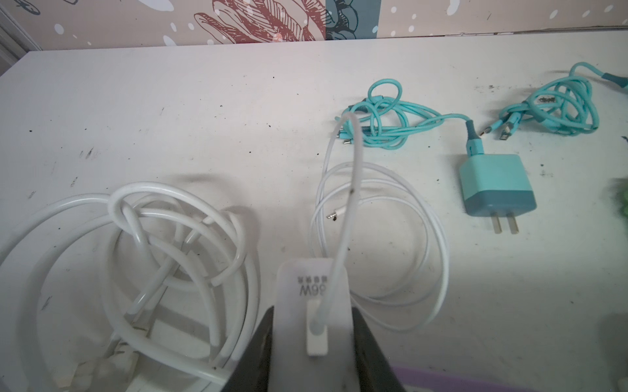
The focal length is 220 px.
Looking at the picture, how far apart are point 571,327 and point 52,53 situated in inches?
28.44

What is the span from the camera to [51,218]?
0.694 feet

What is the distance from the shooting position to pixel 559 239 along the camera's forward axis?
0.180 metres

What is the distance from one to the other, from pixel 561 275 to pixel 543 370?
69 millimetres

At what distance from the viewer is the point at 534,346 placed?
14.7cm

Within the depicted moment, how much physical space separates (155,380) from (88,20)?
534mm

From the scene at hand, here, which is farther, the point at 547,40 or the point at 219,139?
the point at 547,40

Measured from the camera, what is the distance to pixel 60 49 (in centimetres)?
41.0

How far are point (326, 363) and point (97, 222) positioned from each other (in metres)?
0.216

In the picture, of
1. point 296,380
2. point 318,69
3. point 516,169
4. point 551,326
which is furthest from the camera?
point 318,69

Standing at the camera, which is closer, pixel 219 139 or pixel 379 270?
pixel 379 270

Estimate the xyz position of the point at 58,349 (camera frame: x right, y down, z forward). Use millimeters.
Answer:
(-183, 105, 158)

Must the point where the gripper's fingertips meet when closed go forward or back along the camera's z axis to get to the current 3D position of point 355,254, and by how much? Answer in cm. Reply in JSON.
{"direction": "forward", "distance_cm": 8.7}

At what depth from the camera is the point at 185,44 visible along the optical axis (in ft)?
1.313

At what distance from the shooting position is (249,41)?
0.395 meters

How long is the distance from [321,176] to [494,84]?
0.256 metres

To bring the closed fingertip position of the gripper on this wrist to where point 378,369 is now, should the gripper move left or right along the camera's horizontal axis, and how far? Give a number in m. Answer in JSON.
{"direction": "right", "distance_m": 0.019}

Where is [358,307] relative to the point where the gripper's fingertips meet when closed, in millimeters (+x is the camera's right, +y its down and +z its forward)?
(34, 27, 67)

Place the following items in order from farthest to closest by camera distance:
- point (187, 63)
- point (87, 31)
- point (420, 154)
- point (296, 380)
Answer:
point (87, 31) → point (187, 63) → point (420, 154) → point (296, 380)

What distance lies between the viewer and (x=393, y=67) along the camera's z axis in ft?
1.001

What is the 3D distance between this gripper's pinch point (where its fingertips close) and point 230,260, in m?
0.108

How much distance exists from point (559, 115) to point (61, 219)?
51.2cm

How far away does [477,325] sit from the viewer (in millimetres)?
154

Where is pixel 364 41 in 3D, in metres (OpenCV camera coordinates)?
(0.082, -0.222, 0.343)

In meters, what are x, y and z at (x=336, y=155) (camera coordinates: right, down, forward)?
(0.026, -0.039, 0.234)

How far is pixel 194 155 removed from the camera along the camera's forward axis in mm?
243

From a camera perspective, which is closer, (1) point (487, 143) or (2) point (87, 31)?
(1) point (487, 143)
